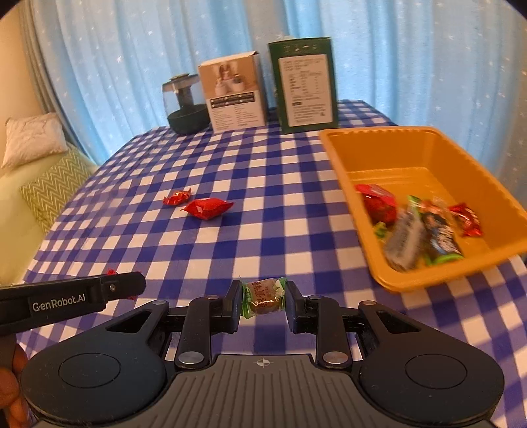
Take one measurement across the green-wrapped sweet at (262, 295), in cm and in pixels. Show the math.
Real size ≈ 1.9 cm
Endpoints: (260, 280), (266, 314)
Apparent size = √((266 - 260)² + (314 - 280)²) = 35 px
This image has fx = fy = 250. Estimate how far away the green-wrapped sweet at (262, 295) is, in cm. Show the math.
Distance = focal length · real size / apparent size = 250 · 1.9 / 35 = 13.6 cm
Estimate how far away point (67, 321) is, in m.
0.23
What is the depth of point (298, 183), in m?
0.36
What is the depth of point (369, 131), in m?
0.33
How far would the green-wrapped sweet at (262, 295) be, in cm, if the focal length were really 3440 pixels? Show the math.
Distance = focal length · real size / apparent size = 3440 · 1.9 / 35 = 186.7 cm
